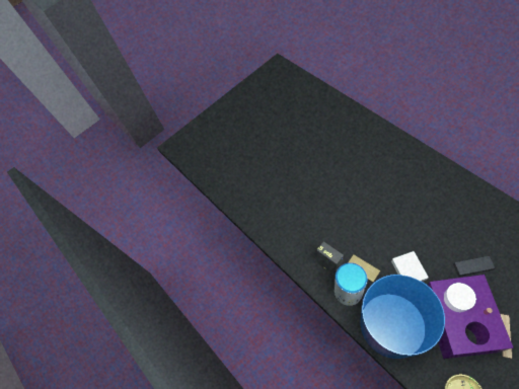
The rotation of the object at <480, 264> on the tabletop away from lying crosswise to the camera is 9 deg.
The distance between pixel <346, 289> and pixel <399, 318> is 6.8 in.
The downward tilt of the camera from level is 60 deg.
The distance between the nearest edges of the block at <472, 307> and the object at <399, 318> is 0.5 in.
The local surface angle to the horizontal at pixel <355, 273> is 1 deg.
